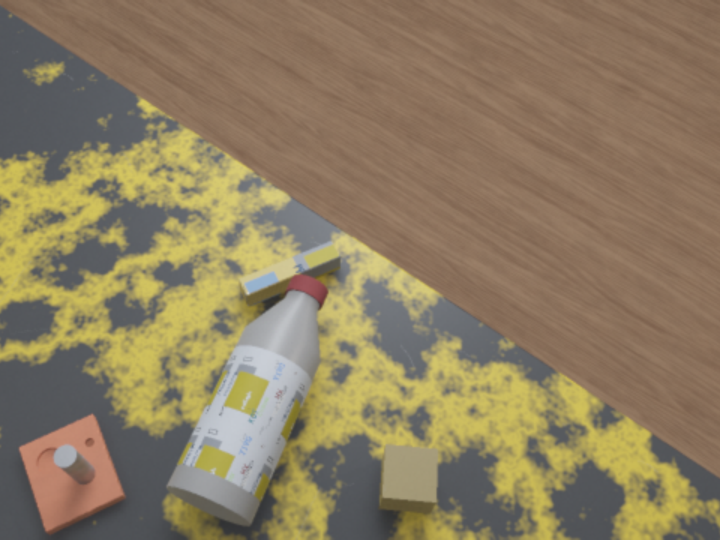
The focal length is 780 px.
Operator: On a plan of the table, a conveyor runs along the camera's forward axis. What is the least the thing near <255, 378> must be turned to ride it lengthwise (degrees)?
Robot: 17
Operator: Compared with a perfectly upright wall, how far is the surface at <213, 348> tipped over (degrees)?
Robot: 90
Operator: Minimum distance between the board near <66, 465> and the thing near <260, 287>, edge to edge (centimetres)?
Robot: 14
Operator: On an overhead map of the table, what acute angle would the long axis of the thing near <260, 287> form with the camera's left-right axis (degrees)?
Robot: 27
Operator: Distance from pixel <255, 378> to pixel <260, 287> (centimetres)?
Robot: 10
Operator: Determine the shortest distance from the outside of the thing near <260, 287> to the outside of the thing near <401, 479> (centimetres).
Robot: 15
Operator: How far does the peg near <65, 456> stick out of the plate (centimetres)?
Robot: 5
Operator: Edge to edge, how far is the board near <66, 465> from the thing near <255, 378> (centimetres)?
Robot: 4
